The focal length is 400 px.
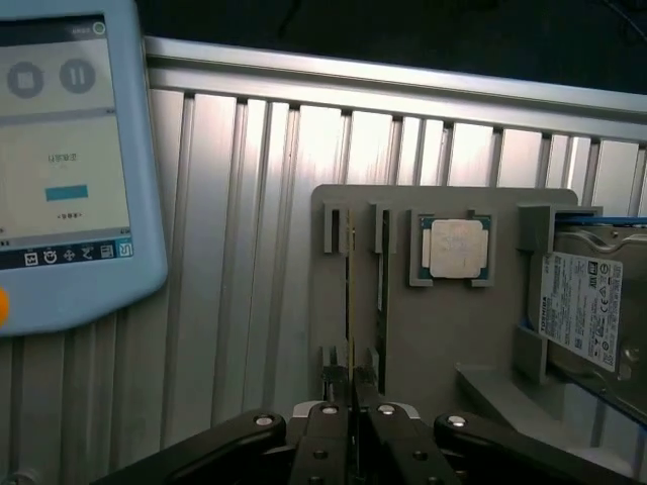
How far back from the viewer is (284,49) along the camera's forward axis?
1069mm

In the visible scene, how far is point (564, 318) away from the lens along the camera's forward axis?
0.855 feet

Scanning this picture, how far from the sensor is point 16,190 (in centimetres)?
26.8

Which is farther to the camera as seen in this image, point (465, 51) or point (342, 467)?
point (465, 51)

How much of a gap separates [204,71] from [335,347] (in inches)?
9.13

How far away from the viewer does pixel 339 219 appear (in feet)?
0.927

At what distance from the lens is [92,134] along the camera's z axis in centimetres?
26.8

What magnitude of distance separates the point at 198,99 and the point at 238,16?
3.057 feet

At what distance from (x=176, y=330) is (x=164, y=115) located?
0.542 feet

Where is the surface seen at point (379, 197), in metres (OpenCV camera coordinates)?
(0.043, -0.038, 0.303)

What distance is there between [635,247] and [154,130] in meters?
0.317

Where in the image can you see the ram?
[352, 288]

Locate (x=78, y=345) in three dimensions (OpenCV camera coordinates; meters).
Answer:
(-0.191, 0.076, 0.308)

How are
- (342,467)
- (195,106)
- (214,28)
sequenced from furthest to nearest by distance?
(214,28)
(195,106)
(342,467)

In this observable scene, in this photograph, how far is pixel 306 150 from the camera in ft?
1.001

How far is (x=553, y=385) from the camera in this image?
321mm

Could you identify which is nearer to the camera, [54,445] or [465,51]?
[54,445]

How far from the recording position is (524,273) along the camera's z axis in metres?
0.310
